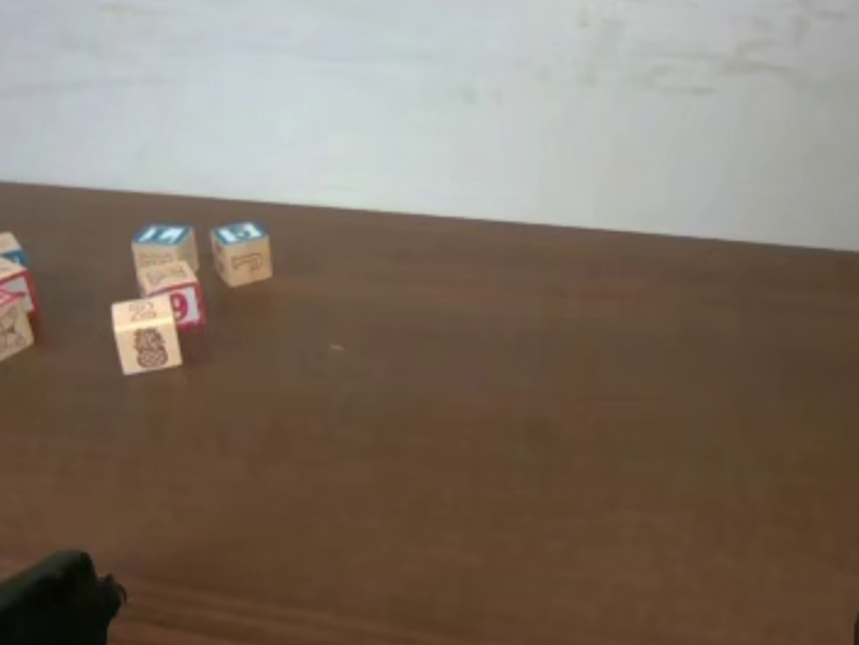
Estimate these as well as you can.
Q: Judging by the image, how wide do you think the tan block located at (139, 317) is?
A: I'd say 3.2 centimetres.
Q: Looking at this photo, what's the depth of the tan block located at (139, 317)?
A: 42.2 centimetres, roughly.
